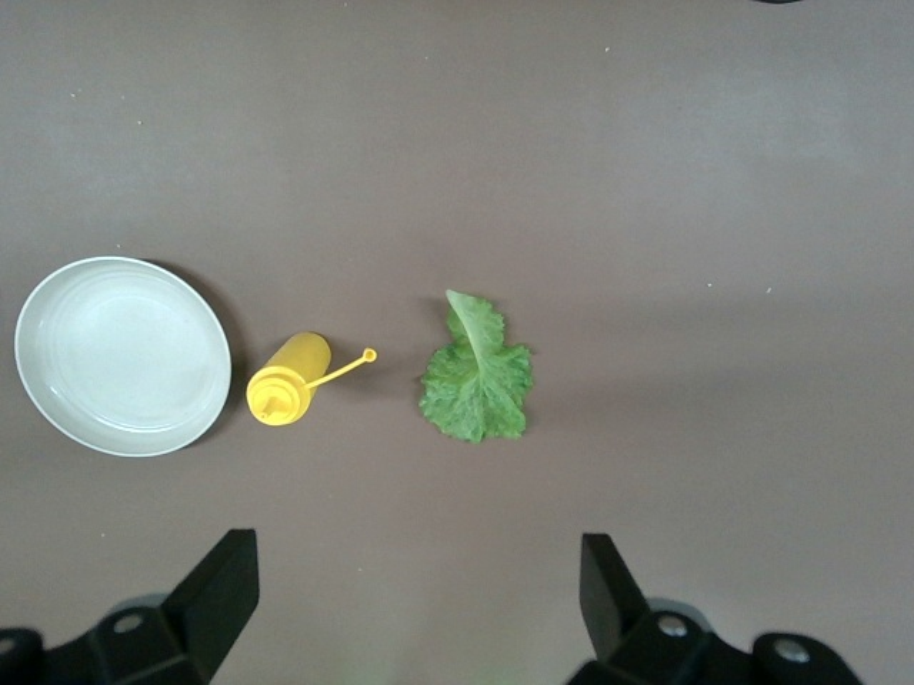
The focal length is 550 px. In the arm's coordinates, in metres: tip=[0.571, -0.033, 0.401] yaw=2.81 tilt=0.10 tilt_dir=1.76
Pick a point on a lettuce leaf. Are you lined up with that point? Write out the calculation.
Lettuce leaf: at (477, 384)
Spot straight below the gripper: (424, 322)
Offset right in the image: about 0.052 m
Offset up in the image: about -0.061 m
Image right, in the arm's axes = (cos(yaw), sin(yaw)) = (cos(2.81), sin(2.81)) = (-0.946, 0.326)
Image up, in the arm's axes = (-sin(yaw), cos(yaw)) = (-0.326, -0.946)
Move = offset right * image right + offset up * image up = 0.052 * (-0.946, 0.326) + (-0.061) * (-0.326, -0.946) = (-0.029, 0.075) m
Target = tip + move = (0.571, -0.033) + (-0.029, 0.075) = (0.542, 0.042) m
Distance to move = sqrt((-0.029)^2 + 0.075^2) = 0.080 m
Lined up (within 0.02 m)? 0.080 >= 0.02, so no
